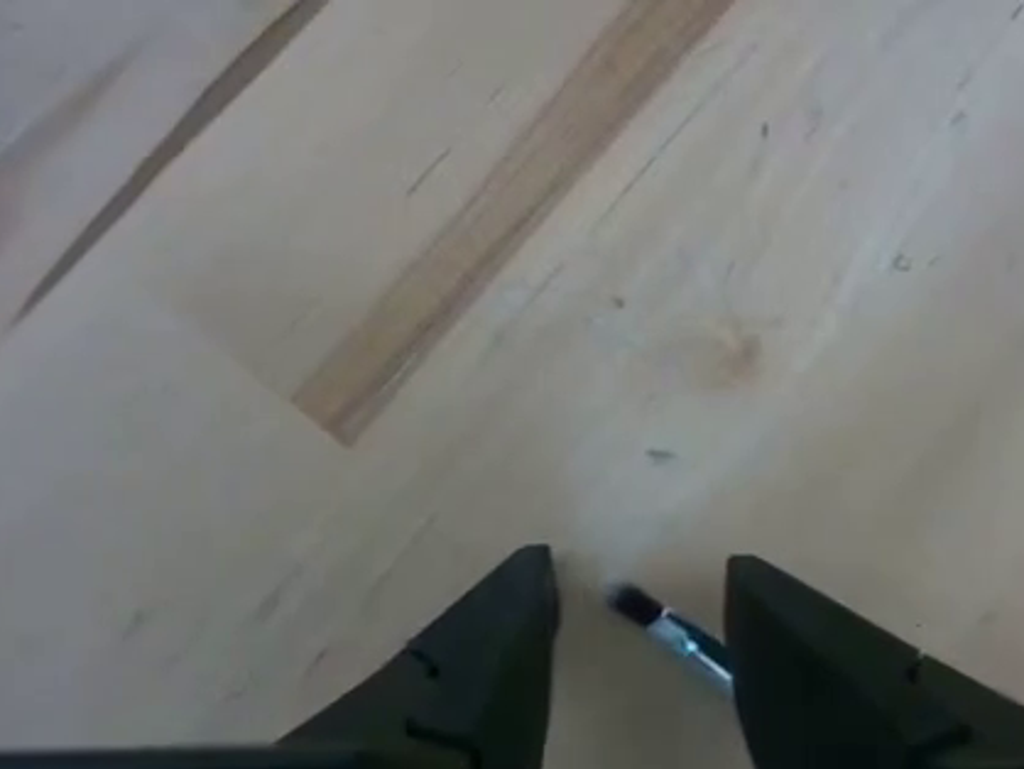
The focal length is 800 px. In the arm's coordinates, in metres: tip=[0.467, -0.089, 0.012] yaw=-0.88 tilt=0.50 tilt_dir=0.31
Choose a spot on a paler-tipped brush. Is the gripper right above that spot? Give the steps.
Paler-tipped brush: pixel (674, 633)
Spot straight below the gripper: (643, 585)
Offset right in the picture ≈ 0.003 m
Offset up in the picture ≈ -0.006 m
Picture right, in the arm's axes = (cos(yaw), sin(yaw)) = (cos(-0.88), sin(-0.88)) = (0.637, -0.771)
Picture up, in the arm's axes = (-sin(yaw), cos(yaw)) = (0.771, 0.637)
Move = offset right · picture right + offset up · picture up = 0.003 · (0.637, -0.771) + (-0.006) · (0.771, 0.637) = (-0.003, -0.006) m
New position = tip + move = (0.467, -0.089) + (-0.003, -0.006) = (0.464, -0.095) m
Distance to move = √((-0.003)² + (-0.006)²) = 0.007 m
Lined up (within 0.02 m)? 0.007 < 0.02, so yes
